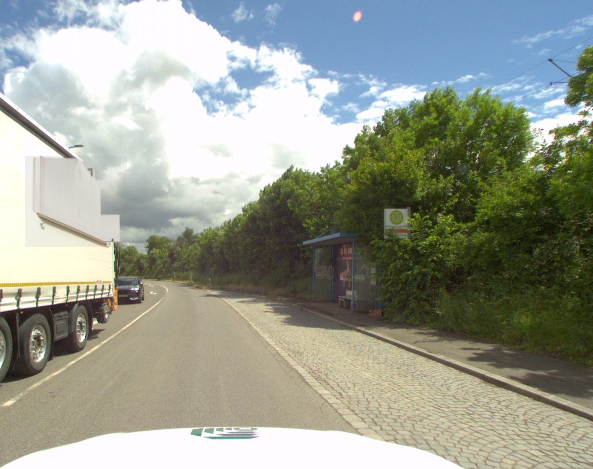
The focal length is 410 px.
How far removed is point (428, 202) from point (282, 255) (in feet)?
54.2

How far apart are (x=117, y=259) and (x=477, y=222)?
10039mm

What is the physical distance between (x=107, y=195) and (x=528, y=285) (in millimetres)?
10023

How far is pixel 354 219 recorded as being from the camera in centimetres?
1500

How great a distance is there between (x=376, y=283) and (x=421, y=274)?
1.56 meters

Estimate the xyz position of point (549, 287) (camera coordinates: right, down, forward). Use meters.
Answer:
(5.32, 1.17, 9.99)

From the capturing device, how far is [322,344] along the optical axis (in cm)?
877

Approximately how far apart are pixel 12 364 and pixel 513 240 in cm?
1119

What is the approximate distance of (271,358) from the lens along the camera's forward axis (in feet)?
23.5

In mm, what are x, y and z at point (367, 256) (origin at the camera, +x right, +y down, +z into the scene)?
(2285, 776, 14688)

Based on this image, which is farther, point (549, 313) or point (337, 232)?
point (337, 232)

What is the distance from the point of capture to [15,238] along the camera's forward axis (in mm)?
5143

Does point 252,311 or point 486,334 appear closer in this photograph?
point 486,334

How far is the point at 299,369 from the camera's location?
654cm

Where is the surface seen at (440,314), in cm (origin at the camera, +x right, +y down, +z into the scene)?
(374, 218, 1186)

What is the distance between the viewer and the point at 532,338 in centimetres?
892

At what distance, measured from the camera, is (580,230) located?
11226 millimetres

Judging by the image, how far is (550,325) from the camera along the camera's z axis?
8.79 m

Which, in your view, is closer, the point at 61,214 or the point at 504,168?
the point at 61,214

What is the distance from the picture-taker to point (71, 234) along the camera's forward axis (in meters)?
7.29

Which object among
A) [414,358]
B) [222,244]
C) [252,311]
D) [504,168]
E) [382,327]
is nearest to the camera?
[414,358]

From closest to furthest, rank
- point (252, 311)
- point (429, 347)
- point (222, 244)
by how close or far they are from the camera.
point (429, 347)
point (252, 311)
point (222, 244)

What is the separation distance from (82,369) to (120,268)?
19.0 ft
